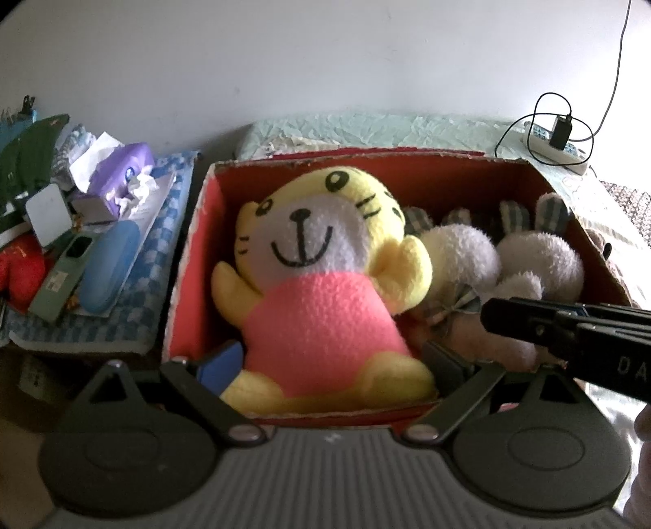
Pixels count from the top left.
Prompt: What's the spatial distance between the red cardboard box @ x=191, y=261 and the purple tissue pack @ x=122, y=175?
Response: 37.2 cm

Prompt: Which of these is closer to the viewer: the power strip @ x=542, y=146 or the purple tissue pack @ x=122, y=175?
Response: The purple tissue pack

Prompt: Is the gap between the camera and the yellow tiger plush @ x=322, y=277 smaller than 30 cm? Answer yes or no.
Response: Yes

Prompt: Need depth of the blue case @ x=108, y=269 from the camera.
Response: 29.6 cm

Prompt: Give the depth of the blue checked cloth @ x=134, y=309 relative to the camera.
Response: 29.6 cm

Prompt: I wonder if the bed @ x=366, y=130 is further away from the camera than the red cardboard box @ x=191, y=261. Answer yes or no.
Response: Yes

Prompt: What's the depth of point x=529, y=283 in this frame?
Response: 16.7 cm

